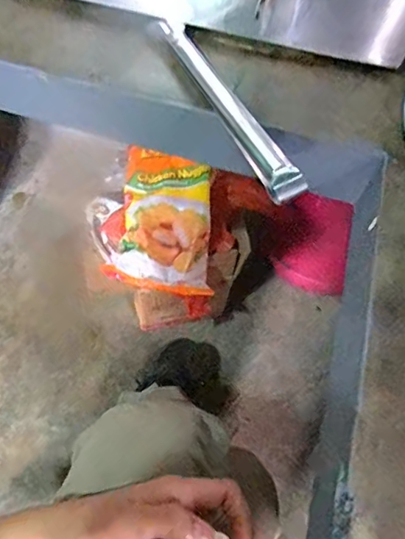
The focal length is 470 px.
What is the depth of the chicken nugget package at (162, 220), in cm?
83.3
